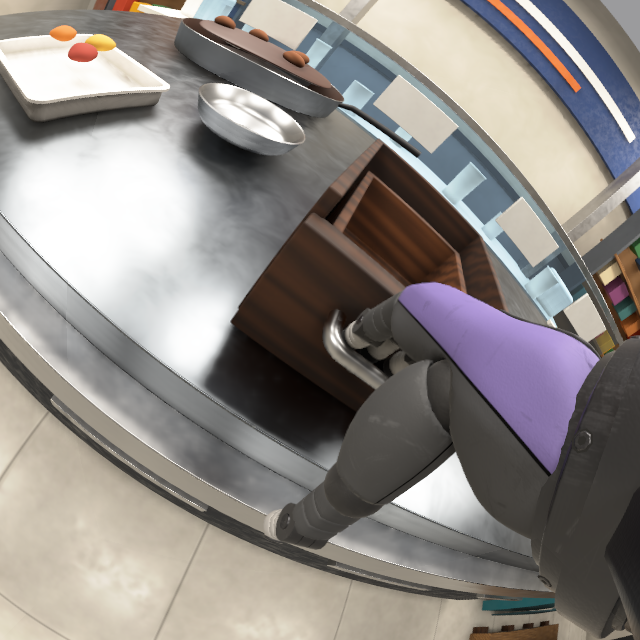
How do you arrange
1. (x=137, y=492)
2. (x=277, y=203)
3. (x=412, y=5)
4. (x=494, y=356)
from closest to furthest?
(x=494, y=356) → (x=277, y=203) → (x=137, y=492) → (x=412, y=5)

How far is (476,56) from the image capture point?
186.1cm

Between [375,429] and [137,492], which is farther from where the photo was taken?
[137,492]

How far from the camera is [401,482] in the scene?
0.08 m

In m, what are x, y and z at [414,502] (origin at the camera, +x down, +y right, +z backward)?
(0.165, 0.085, -0.251)

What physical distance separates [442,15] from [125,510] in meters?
3.63

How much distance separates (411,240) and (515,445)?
38.4 cm

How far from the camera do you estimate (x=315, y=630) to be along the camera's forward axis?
74.9 centimetres

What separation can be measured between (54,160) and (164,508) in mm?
933

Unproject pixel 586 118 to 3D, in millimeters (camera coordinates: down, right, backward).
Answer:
(-1756, 2323, -1729)

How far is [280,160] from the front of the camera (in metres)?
0.46

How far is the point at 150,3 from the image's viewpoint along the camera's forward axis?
1.69m

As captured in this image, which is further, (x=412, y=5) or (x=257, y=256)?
(x=412, y=5)

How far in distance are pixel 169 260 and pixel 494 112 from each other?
3.07m

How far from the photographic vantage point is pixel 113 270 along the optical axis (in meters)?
0.20

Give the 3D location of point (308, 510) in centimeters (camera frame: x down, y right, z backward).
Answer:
(6.7, -0.4, -10.1)

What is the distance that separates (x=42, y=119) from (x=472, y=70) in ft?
9.99

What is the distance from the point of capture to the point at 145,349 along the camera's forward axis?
0.19 meters

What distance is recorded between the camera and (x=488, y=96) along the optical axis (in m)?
2.06

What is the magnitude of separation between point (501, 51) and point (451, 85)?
23.55 inches

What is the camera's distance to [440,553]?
11.41 inches

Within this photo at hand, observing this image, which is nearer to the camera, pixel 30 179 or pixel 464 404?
pixel 464 404

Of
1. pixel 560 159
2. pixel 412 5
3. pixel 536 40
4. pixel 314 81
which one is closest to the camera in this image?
pixel 314 81
